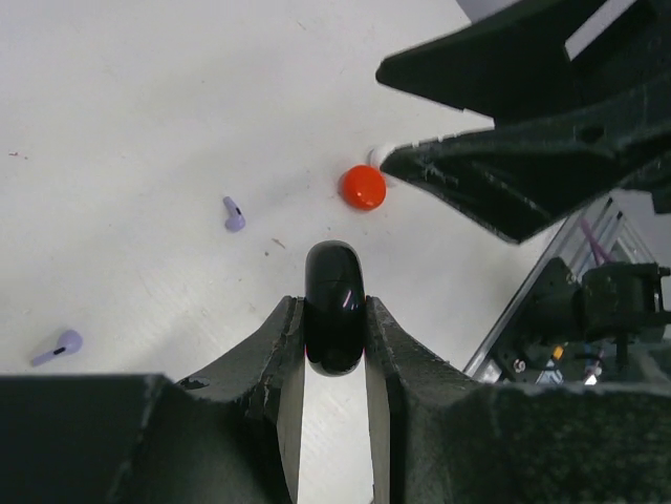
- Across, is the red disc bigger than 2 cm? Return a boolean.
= true
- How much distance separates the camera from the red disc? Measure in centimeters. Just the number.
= 43.0
